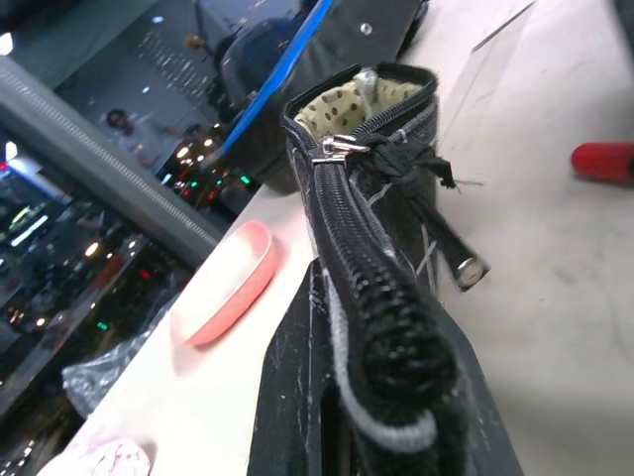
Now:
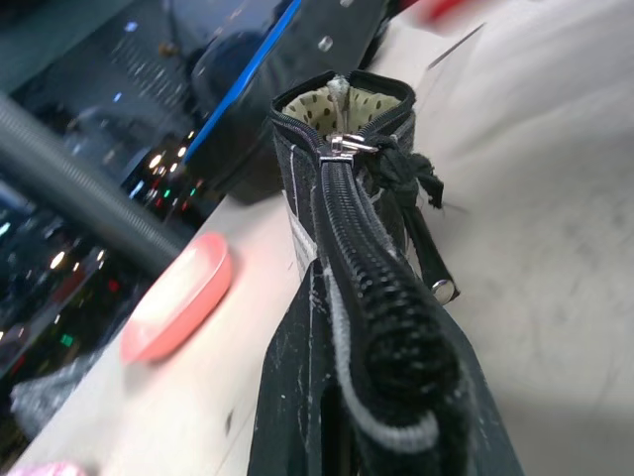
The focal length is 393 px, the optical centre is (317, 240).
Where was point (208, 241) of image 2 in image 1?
[251, 229]
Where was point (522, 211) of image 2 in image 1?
[593, 194]
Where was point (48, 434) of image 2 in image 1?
[100, 414]
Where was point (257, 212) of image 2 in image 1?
[296, 200]
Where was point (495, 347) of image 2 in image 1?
[574, 330]
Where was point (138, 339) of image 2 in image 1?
[186, 324]
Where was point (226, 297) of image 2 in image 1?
[271, 284]
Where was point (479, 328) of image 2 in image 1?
[554, 312]
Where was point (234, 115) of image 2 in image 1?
[277, 103]
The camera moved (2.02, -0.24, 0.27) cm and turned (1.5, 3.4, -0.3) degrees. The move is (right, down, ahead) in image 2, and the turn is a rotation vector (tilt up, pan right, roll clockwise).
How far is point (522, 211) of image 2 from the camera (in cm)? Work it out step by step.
Match in image 1: (593, 194)
Lens distortion: small
Without the rotation = (593, 194) rotated by (-1.5, -3.4, 0.3) degrees = (559, 207)
Shift in x = 559 - 522 = 37 px
Pixels from centre = 559 - 317 = 242 px
Depth = (focal length · move right - pixels from centre · move ahead) / shift = (393 · 2.02 - 242 · 0.27) / 37 = (793.86 - 65.34) / 37 = 728.52 / 37 = 19.7 cm
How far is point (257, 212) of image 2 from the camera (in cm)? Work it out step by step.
Match in image 1: (296, 200)
Lens distortion: small
Without the rotation = (296, 200) rotated by (-1.5, -3.4, 0.3) degrees = (273, 210)
Shift in x = 273 - 257 = 16 px
Pixels from centre = 273 - 317 = -44 px
Depth = (focal length · move right - pixels from centre · move ahead) / shift = (393 · 2.02 - (-44) · 0.27) / 16 = (793.86 - (-11.88)) / 16 = 805.74 / 16 = 50.4 cm
